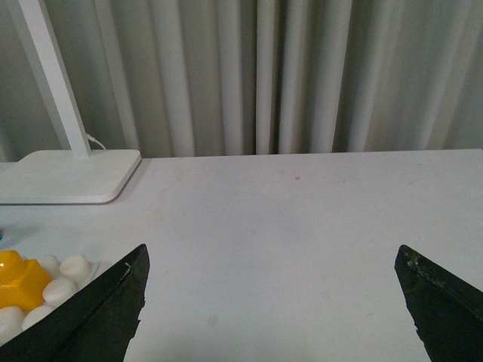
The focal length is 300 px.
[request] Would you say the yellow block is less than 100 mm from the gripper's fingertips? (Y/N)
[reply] N
